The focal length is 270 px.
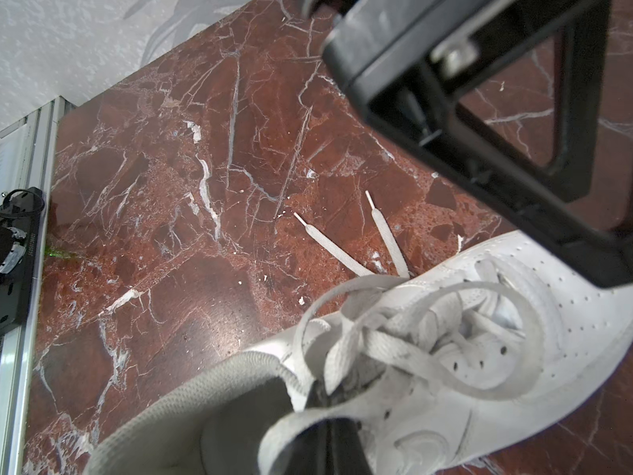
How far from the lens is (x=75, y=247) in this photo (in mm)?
341

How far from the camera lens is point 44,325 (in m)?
0.304

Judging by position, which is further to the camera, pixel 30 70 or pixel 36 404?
pixel 30 70

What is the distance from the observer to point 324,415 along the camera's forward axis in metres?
0.074

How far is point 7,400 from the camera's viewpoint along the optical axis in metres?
0.278

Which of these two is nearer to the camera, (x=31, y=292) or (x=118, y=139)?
(x=31, y=292)

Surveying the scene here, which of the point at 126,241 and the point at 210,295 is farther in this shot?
the point at 126,241

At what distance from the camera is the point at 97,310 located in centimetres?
29.1

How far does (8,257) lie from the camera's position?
333 mm

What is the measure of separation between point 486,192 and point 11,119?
0.784 m

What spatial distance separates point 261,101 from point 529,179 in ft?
1.135

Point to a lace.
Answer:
(401, 356)

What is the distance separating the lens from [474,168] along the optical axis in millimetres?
61

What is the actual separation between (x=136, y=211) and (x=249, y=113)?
7.11 inches

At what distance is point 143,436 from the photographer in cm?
11.1

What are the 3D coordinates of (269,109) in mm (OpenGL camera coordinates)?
(-59, 150, -339)

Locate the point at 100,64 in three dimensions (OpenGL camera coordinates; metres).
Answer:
(-0.395, 0.297, -0.502)
